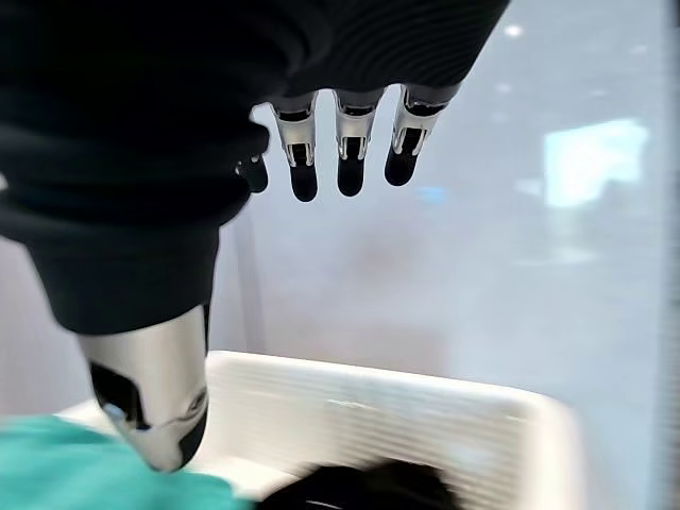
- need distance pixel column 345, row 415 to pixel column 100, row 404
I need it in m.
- Roughly 0.345 meters.
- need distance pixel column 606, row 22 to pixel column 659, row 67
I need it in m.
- Roughly 0.089 meters.
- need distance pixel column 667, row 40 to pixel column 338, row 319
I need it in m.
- Roughly 0.588 meters.
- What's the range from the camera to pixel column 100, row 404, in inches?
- 3.0 inches.
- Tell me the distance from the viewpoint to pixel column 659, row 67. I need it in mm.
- Approximately 415 millimeters.
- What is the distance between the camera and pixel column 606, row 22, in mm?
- About 430 millimeters from the camera.
